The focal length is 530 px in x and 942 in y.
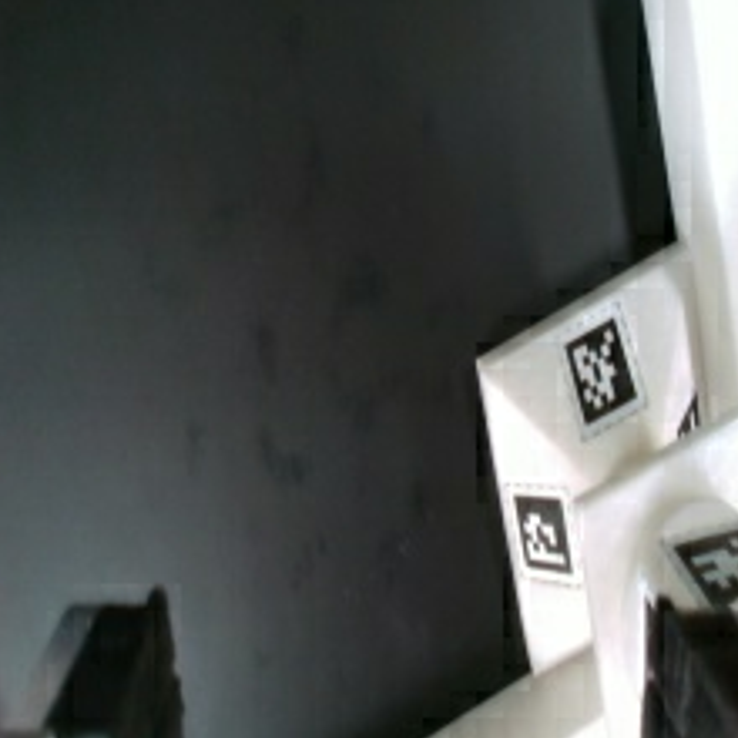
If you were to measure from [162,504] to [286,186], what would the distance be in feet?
0.313

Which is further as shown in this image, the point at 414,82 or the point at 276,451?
the point at 276,451

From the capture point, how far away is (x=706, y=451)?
0.533ft

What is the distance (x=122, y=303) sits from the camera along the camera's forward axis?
0.216 m

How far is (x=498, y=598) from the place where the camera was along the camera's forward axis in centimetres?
24.1

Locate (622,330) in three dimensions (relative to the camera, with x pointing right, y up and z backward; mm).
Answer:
(99, 8, -206)

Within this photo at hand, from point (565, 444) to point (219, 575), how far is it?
0.150 meters

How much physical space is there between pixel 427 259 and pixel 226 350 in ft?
0.281

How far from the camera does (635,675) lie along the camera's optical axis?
6.85 inches

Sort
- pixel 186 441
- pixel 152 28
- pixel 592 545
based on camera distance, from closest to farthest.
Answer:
pixel 592 545
pixel 152 28
pixel 186 441

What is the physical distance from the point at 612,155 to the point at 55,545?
25.1cm

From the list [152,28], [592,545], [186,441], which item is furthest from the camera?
[186,441]

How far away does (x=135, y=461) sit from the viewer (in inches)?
8.96

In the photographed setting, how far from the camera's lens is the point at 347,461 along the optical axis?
22.9 centimetres

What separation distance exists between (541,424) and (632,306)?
0.044m

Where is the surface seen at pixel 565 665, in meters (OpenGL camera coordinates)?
(0.087, -0.074, -0.236)

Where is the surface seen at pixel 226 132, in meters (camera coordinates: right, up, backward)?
(-0.055, 0.052, -0.207)

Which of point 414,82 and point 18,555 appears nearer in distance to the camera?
point 414,82

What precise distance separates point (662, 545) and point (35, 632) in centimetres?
25.4

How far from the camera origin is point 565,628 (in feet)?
0.757

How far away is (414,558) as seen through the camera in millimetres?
237

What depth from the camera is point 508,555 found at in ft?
0.778
